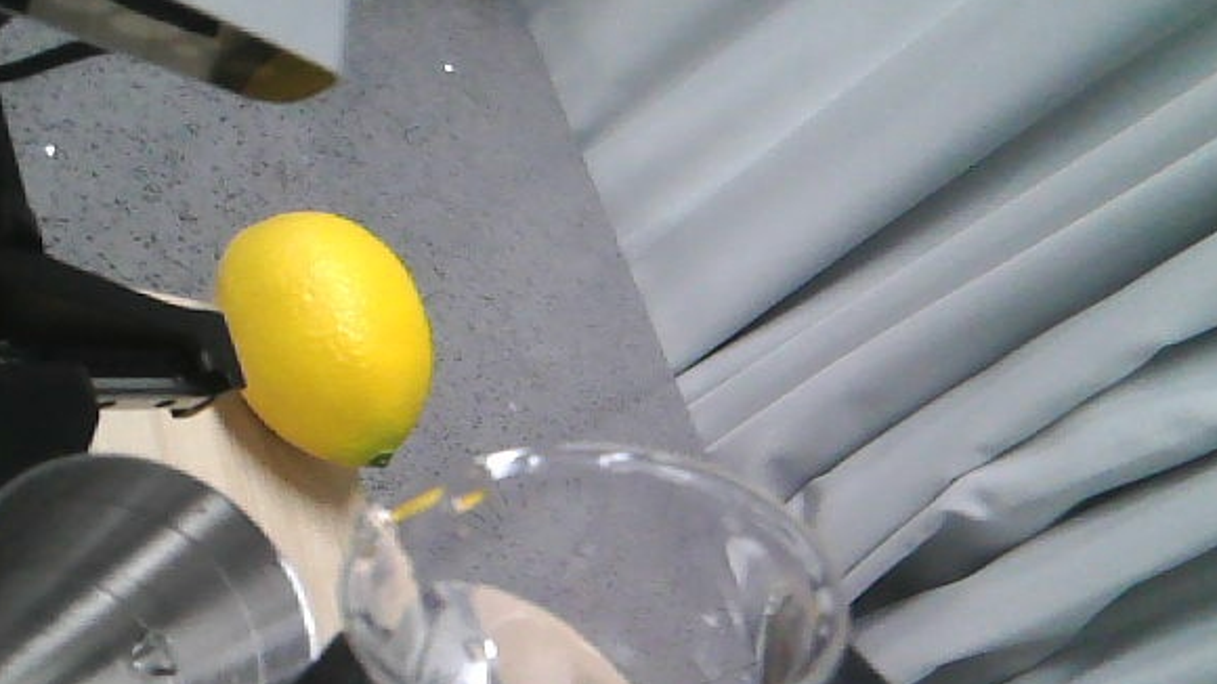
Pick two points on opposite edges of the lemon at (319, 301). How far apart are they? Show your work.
Physical size ≈ 8.1 cm
Edges: (294, 214), (367, 462)
Apparent size = √((367 - 294)² + (462 - 214)²) = 259 px
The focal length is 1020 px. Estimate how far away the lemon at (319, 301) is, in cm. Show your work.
Depth = focal length × physical size / apparent size = 1020 × 8.1 / 259 = 31.9 cm
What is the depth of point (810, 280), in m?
0.66
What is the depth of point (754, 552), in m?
0.11
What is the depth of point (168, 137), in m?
0.40
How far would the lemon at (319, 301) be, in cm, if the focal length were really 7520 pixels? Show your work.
Depth = focal length × physical size / apparent size = 7520 × 8.1 / 259 = 235.2 cm
